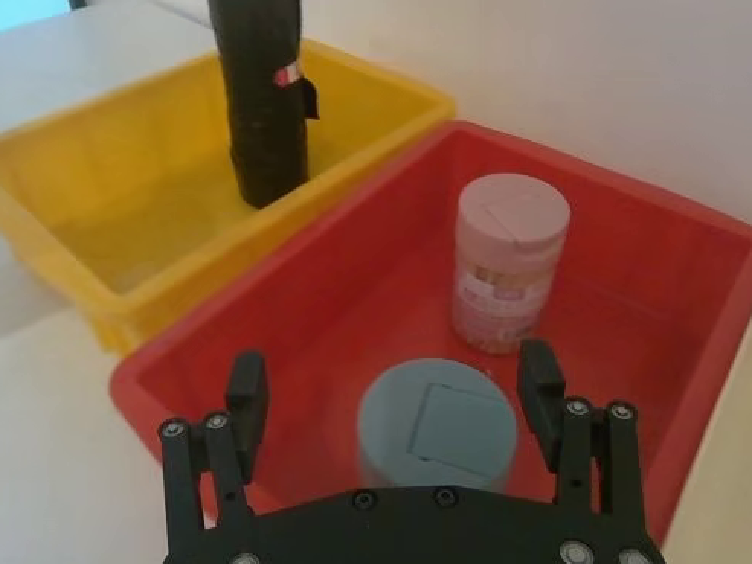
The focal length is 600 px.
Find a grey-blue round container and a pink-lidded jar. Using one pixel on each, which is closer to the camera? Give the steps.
Grey-blue round container: pixel (440, 421), depth ≈ 18.6 cm
Pink-lidded jar: pixel (505, 259), depth ≈ 26.1 cm
Comparison: 18.6 < 26.1
Answer: grey-blue round container
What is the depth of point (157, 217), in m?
0.394
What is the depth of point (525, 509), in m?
0.110
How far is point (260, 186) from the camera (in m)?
0.382
